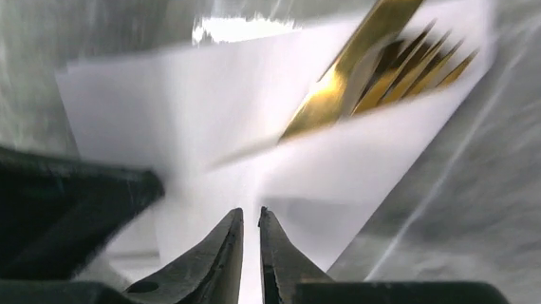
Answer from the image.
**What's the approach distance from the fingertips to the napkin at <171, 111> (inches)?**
2.4

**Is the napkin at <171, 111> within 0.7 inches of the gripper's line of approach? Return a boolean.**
false

